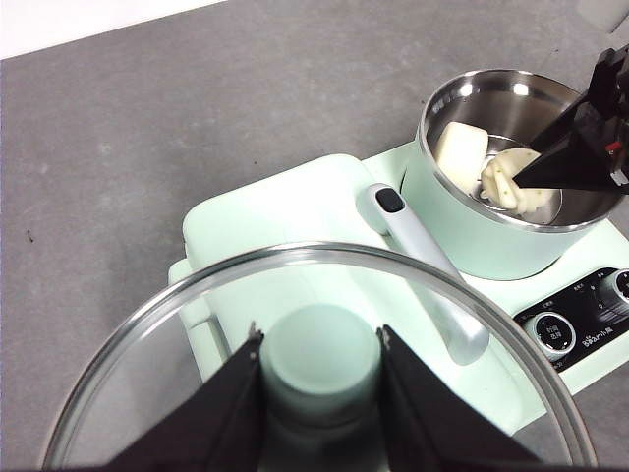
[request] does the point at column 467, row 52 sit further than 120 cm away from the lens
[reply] no
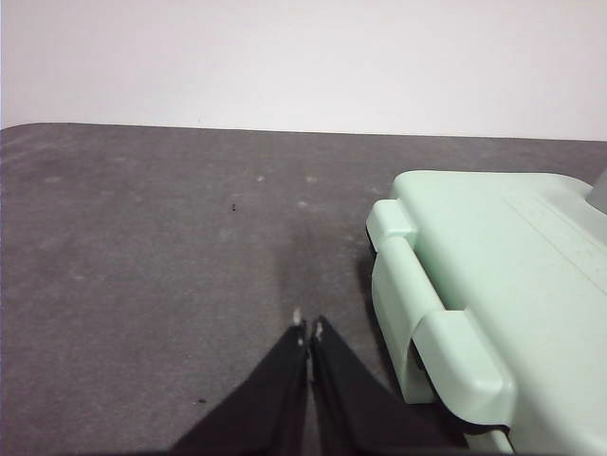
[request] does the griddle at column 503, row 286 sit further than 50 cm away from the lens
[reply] no
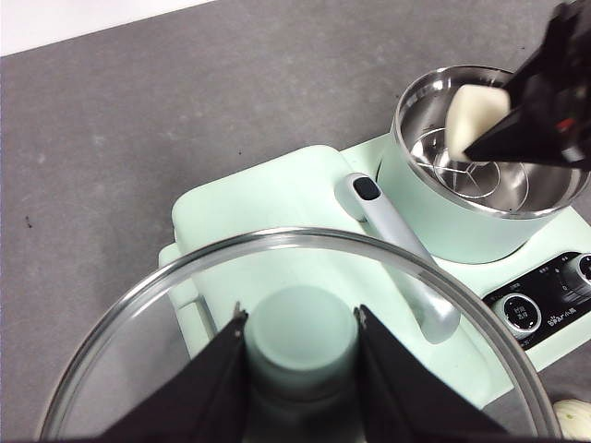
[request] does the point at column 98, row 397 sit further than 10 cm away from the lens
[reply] yes
